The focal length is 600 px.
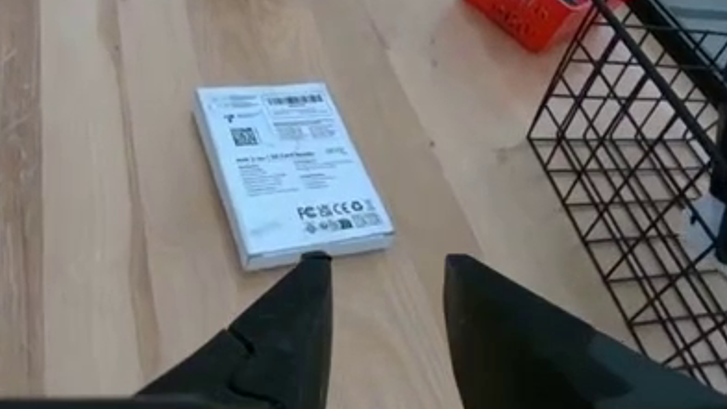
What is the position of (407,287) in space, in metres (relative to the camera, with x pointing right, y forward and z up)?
(0.024, 0.332, -0.045)

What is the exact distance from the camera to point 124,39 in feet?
1.23

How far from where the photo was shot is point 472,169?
1.322ft

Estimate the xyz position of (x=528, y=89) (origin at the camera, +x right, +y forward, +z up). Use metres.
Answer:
(0.129, 0.477, 0.091)

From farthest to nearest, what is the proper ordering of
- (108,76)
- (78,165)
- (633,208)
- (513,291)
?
(633,208)
(108,76)
(78,165)
(513,291)

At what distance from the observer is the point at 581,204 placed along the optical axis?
1.357 feet

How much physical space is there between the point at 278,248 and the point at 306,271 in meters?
0.20

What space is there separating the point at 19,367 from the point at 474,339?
0.750ft

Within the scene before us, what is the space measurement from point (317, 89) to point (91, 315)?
0.619 feet

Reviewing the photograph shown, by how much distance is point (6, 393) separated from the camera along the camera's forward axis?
0.24 metres

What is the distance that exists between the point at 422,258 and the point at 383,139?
0.09 metres

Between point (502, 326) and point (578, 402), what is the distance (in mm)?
18

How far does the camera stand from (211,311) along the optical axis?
288mm

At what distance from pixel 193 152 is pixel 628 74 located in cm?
39.8

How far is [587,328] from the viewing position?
0.257ft

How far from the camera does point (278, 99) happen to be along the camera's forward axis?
361mm

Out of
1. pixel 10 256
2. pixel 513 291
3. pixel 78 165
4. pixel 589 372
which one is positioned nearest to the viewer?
pixel 589 372

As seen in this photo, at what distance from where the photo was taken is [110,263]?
11.23 inches

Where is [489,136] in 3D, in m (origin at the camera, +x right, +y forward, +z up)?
(0.088, 0.429, 0.049)

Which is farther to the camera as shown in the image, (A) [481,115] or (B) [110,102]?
(A) [481,115]

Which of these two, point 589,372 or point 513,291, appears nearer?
point 589,372

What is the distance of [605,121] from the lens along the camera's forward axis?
48.2 centimetres

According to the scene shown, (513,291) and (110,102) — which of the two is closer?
(513,291)
